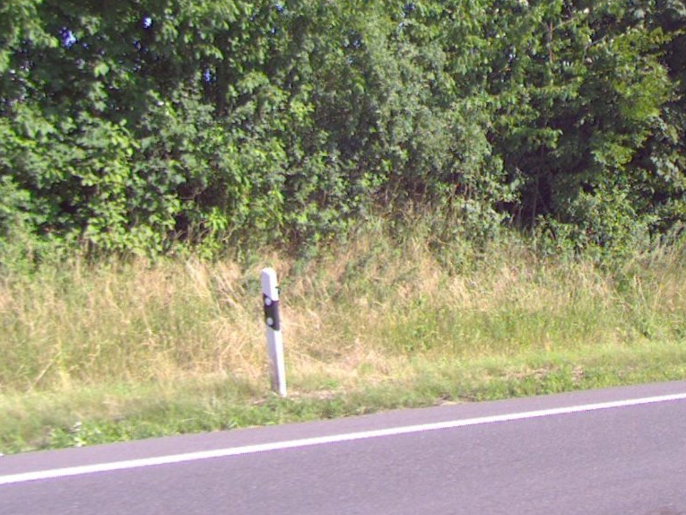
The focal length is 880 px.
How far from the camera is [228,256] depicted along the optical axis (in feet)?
35.6

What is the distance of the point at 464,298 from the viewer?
11279 mm

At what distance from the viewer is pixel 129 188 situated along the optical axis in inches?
404

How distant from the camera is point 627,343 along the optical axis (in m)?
10.5

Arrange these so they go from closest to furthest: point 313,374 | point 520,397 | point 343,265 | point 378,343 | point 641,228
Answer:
point 520,397 < point 313,374 < point 378,343 < point 343,265 < point 641,228

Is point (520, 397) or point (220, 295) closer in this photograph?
point (520, 397)

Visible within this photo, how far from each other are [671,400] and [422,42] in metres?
7.50

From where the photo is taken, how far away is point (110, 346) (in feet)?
28.9

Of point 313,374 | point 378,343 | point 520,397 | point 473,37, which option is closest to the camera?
point 520,397

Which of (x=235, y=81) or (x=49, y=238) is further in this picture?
(x=235, y=81)

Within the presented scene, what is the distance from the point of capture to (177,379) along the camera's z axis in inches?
322

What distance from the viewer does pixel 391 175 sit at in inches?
504

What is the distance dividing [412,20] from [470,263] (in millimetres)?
3484

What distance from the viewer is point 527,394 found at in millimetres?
7706

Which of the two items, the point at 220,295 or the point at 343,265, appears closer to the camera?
the point at 220,295

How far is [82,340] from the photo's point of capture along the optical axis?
854 cm

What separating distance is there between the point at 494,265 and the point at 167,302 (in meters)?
5.06

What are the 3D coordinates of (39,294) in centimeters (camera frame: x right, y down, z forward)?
(-308, 36, 915)

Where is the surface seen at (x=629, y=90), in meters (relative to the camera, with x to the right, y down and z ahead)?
(4.06, -2.28, 12.30)

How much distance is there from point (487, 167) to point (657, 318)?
328cm

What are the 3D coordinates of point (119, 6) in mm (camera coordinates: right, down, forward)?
(-2703, -2924, 10734)

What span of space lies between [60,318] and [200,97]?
12.2 feet

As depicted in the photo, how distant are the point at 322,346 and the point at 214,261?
79.2 inches
